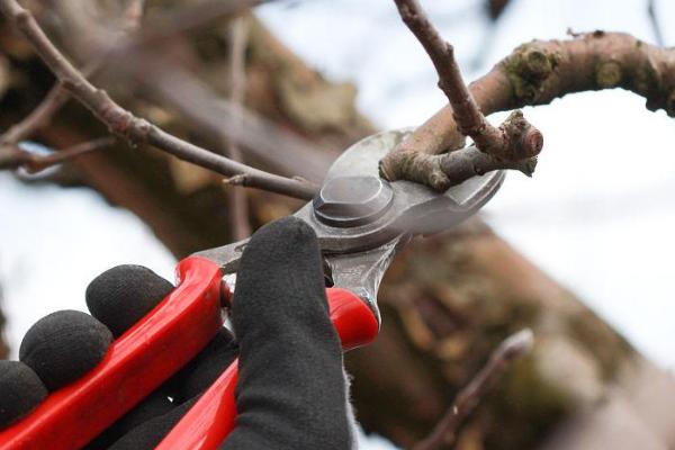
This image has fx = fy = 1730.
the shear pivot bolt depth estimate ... 430 mm
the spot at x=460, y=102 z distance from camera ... 387 mm
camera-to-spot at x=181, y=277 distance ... 419 mm
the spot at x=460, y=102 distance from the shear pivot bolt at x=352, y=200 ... 54 mm
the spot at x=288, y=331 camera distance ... 381 mm
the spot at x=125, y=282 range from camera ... 406 mm
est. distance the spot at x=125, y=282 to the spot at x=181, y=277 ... 18 mm
